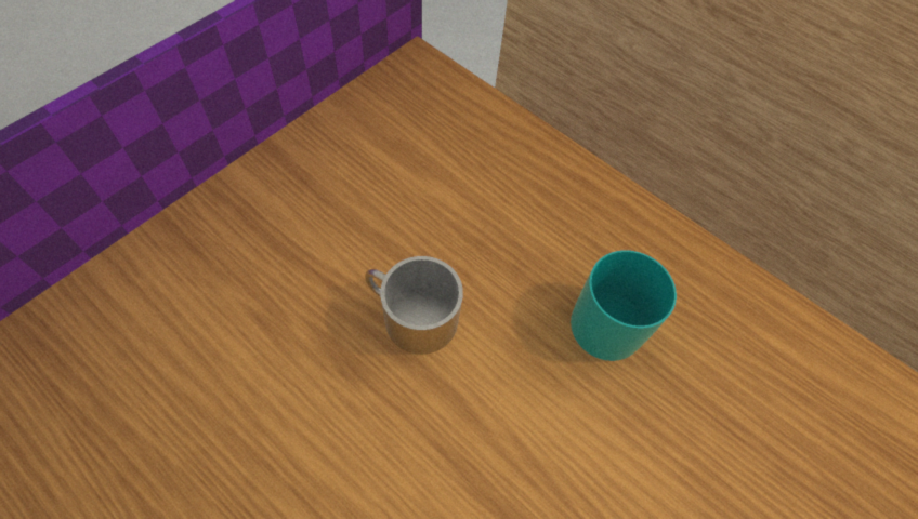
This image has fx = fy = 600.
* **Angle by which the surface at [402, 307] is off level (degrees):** 0
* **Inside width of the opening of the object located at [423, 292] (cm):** 8.6
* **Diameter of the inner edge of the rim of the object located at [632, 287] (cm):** 9.5
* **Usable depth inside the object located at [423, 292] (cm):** 7.2
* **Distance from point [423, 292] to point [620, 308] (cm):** 25.7
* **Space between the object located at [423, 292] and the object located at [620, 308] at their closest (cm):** 14.2
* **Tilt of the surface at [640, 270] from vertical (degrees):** 0
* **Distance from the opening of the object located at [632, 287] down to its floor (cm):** 10.1
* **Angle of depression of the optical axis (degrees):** 60
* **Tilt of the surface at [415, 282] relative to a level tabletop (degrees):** 88
